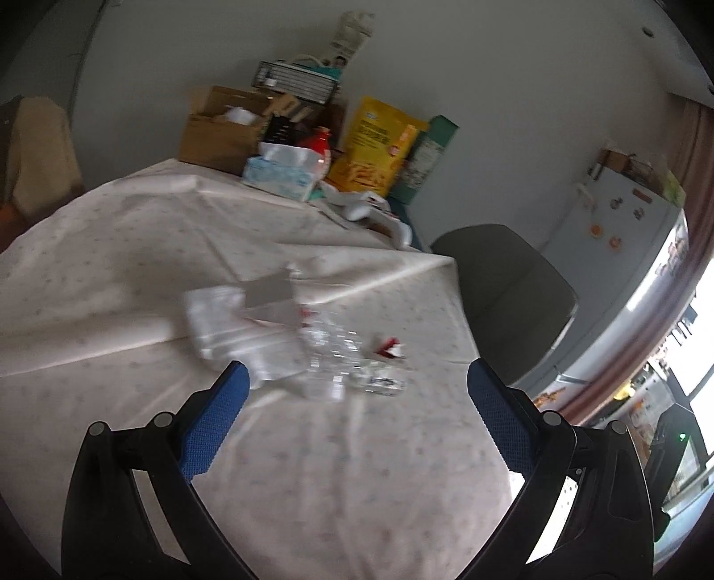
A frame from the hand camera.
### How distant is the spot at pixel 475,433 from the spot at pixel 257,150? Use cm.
about 60.9 centimetres

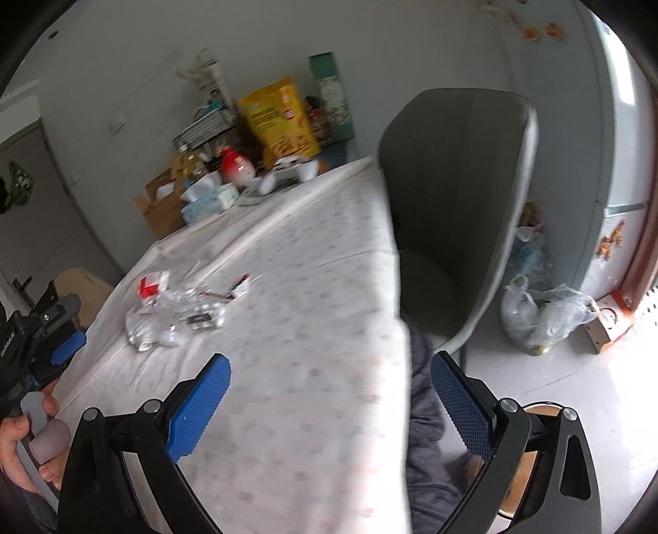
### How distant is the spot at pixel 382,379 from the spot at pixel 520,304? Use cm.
about 82.9 centimetres

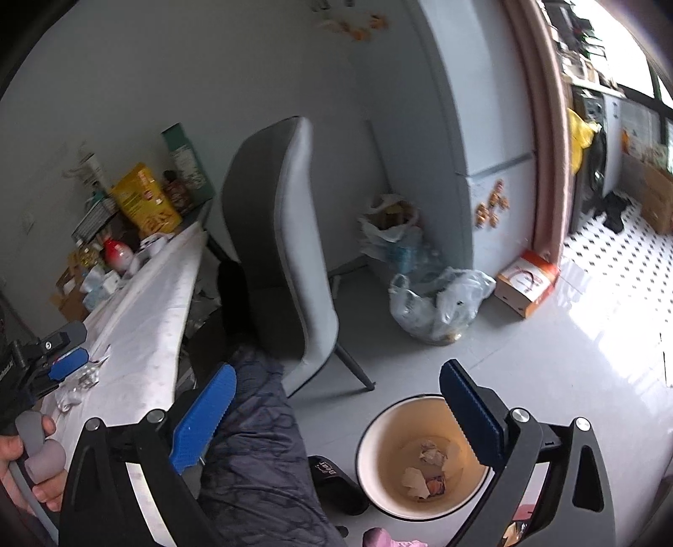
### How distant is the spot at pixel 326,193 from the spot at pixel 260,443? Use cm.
about 102.6 centimetres

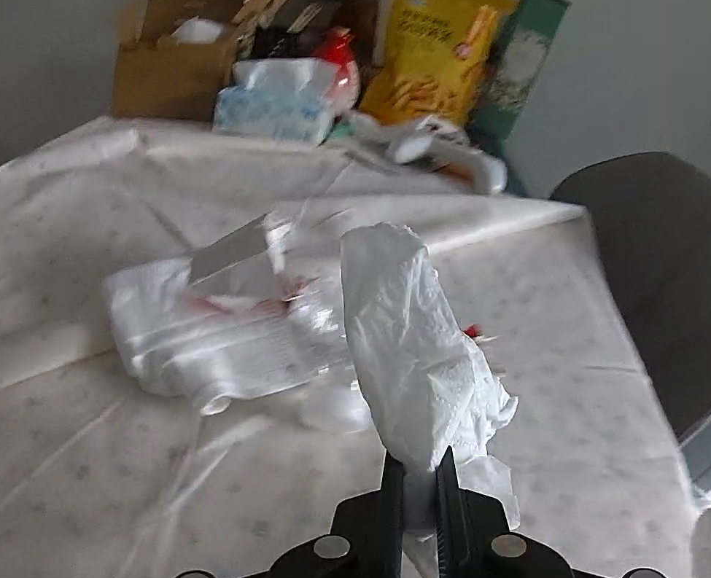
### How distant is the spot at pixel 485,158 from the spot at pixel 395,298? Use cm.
about 47.9 centimetres

